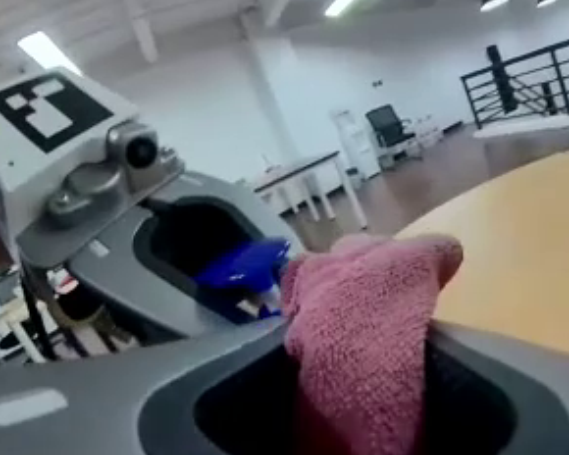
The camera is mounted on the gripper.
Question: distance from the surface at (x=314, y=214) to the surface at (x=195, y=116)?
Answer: 190.1 centimetres

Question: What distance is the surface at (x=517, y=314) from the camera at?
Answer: 23.5 centimetres

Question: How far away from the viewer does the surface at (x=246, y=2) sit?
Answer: 311.8 centimetres

